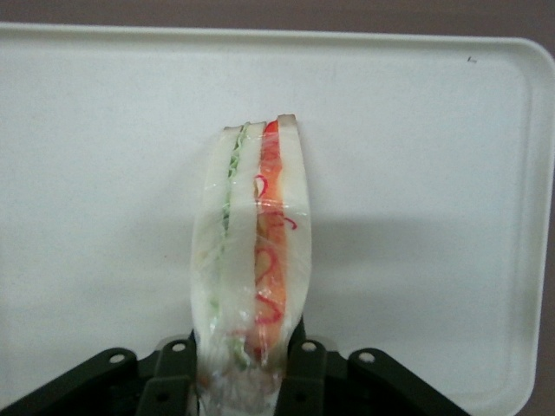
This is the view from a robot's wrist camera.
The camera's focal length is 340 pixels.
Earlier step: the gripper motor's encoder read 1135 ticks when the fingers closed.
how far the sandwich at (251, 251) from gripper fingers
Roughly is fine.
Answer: 5 centimeters.
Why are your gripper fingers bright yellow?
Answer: They aren't; they're black.
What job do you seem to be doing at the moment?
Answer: I seem to be picking up or placing a wrapped sandwich on a tray.
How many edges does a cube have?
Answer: A cube has twelve edges.
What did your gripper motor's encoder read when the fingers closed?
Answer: 1135 ticks
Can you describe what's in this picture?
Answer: A black gripper is at a sandwich in clear wrapping, over a white tray with rounded corners on a brownish surface.
